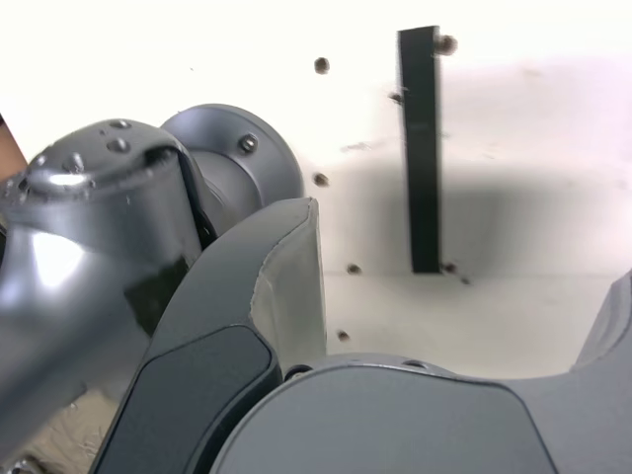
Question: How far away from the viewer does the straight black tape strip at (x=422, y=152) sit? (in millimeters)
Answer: The straight black tape strip at (x=422, y=152) sits about 220 millimeters away.

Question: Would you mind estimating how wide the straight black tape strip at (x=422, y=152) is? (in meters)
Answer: 0.019 meters or so.

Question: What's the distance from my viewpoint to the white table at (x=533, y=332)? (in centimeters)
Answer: About 26.8 centimeters.

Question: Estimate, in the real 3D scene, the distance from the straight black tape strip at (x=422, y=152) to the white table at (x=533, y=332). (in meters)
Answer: approx 0.155 meters

